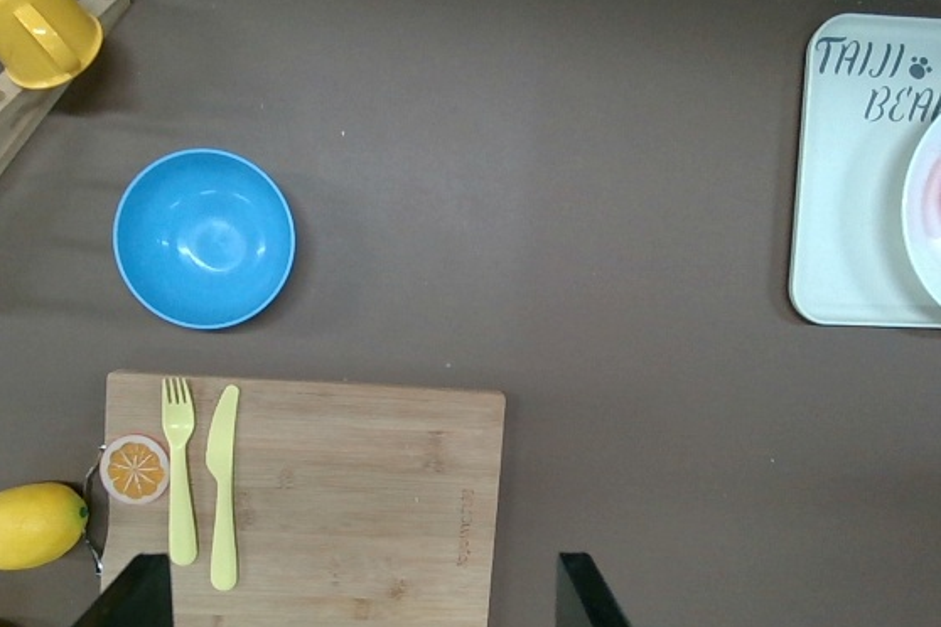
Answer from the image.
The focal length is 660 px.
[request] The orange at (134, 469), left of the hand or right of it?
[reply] left
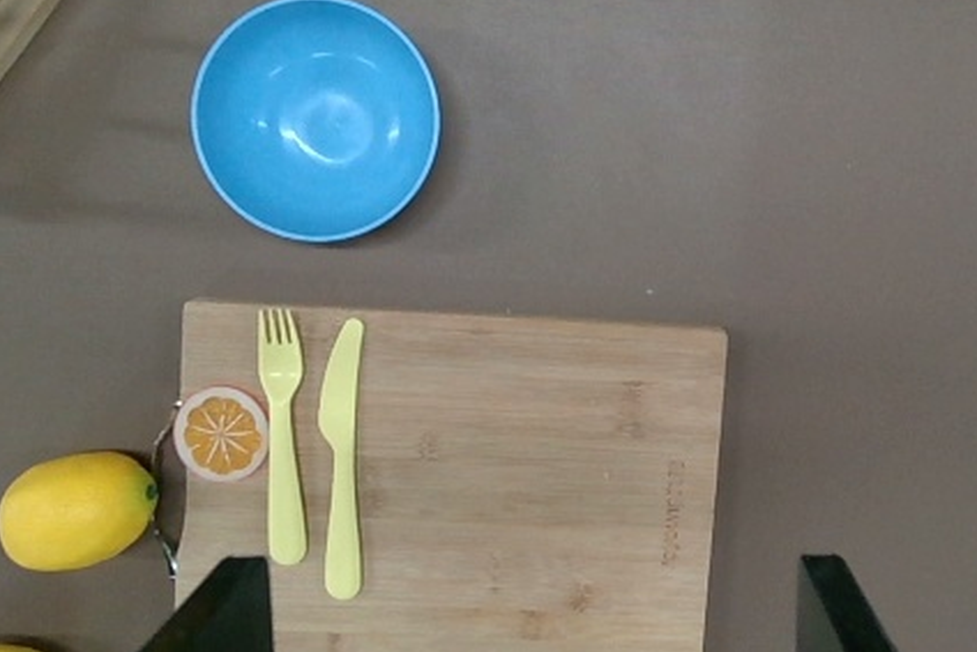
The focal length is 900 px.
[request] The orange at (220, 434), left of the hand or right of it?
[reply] left
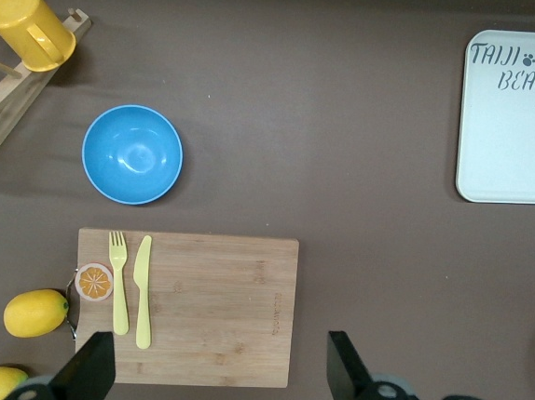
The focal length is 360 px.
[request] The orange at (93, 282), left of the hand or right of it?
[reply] left
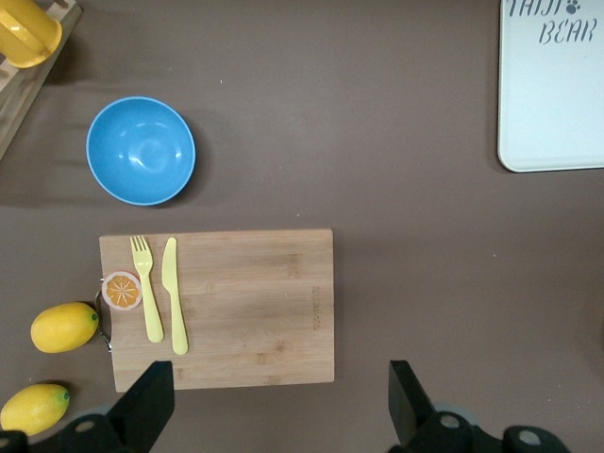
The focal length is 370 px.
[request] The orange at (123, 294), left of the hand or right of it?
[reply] left
